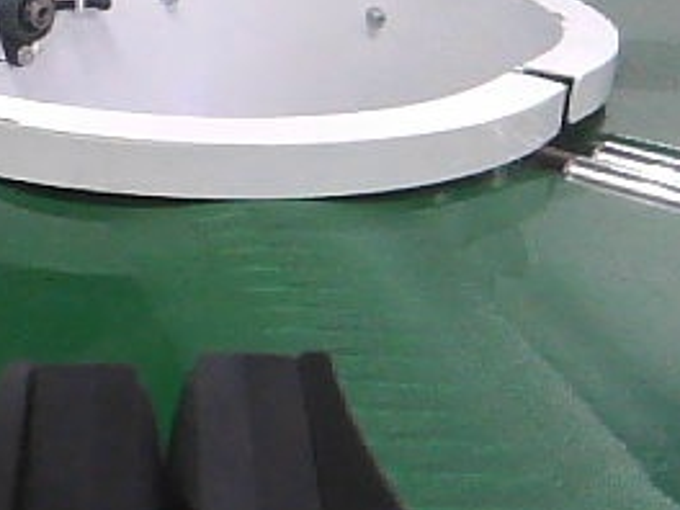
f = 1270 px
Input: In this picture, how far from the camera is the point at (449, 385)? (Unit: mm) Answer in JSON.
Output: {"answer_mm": 504}
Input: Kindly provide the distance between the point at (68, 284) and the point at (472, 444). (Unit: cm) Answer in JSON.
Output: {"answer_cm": 18.6}
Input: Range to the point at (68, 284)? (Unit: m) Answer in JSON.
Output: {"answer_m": 0.543}
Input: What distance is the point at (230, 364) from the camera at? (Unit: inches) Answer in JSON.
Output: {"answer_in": 4.5}
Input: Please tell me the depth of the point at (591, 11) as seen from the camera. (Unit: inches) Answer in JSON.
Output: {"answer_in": 37.9}
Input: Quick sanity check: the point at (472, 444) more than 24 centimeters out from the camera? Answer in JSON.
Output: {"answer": true}
